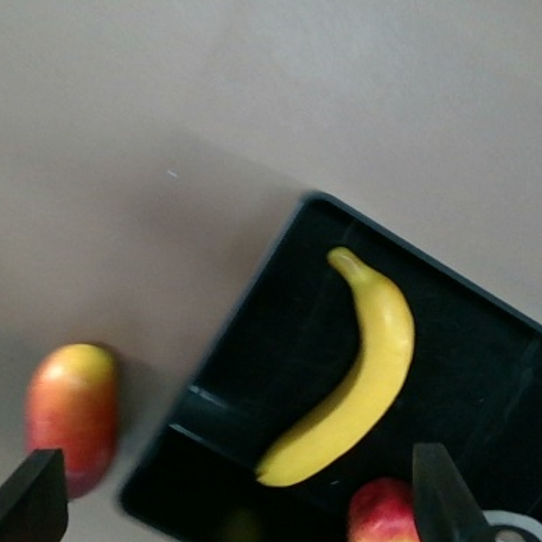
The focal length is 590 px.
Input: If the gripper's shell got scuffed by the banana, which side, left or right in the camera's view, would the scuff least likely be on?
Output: Left
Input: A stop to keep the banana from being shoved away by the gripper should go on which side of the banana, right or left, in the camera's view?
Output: Right
